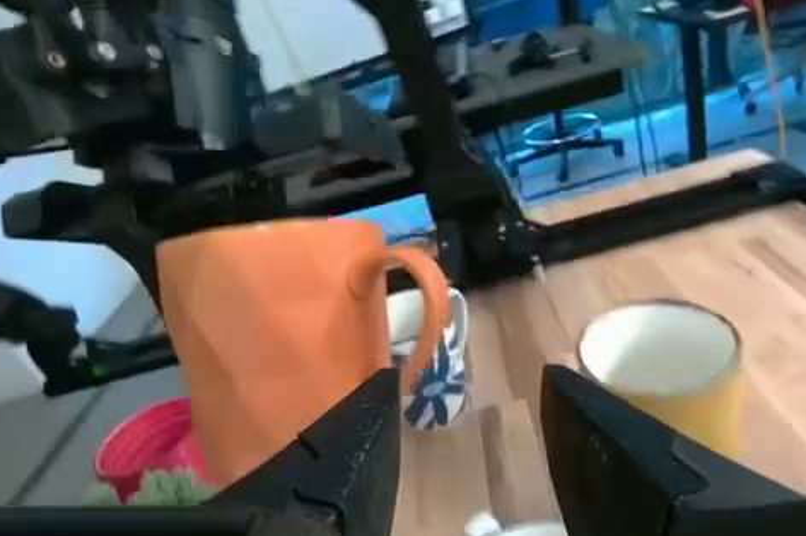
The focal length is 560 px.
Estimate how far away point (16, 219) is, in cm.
24.5
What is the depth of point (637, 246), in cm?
66.4
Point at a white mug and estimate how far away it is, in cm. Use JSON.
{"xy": [438, 398], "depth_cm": 47.4}
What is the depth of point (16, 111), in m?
0.17
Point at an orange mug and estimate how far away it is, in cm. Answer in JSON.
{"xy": [270, 285], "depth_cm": 17.8}
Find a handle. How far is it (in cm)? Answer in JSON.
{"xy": [412, 258], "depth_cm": 18.9}
